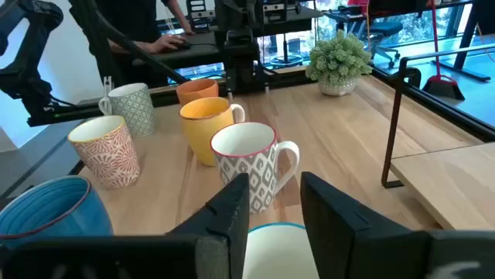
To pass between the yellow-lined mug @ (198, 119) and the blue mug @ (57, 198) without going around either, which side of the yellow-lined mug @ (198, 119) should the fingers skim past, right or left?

left

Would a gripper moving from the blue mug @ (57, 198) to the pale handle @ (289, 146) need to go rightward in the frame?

yes

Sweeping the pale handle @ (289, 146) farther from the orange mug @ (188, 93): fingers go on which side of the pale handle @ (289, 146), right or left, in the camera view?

left

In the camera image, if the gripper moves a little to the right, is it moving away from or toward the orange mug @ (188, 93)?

away from

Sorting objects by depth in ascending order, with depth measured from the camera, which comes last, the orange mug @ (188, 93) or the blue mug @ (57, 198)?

the orange mug

